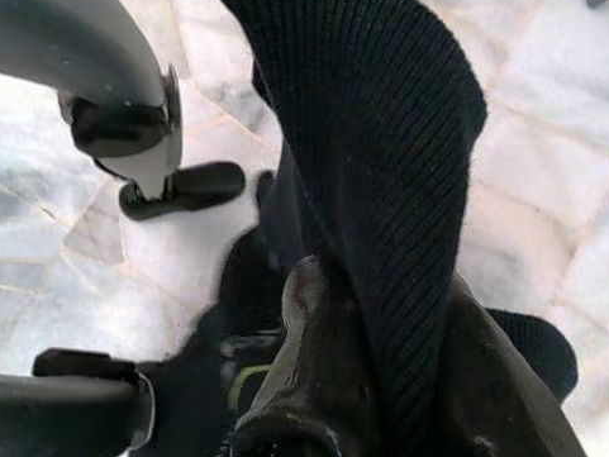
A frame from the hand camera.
Q: What's the as-the-crow-flies distance from point <189, 315> to point <131, 299>?
a) 91 millimeters
b) 46 millimeters
A: a) 91 millimeters
Q: I need to know if point <307, 3> is closer than 150 millimeters to the camera.
a) No
b) Yes
A: b) Yes
Q: What's the depth of point <112, 67> in this frame?
a) 362 millimeters
b) 222 millimeters
A: a) 362 millimeters
Q: the depth at point <131, 299>?
a) 769 millimeters
b) 1440 millimeters
A: a) 769 millimeters
Q: Am I right that point <596, 329> is closer to the camera than point <399, 114>, or not?
a) No
b) Yes
A: a) No
Q: How far is point <395, 225> away from point <399, 114>?
A: 14 millimeters
Q: Is point <189, 315> less than 300 millimeters from the camera?
a) Yes
b) No
A: b) No
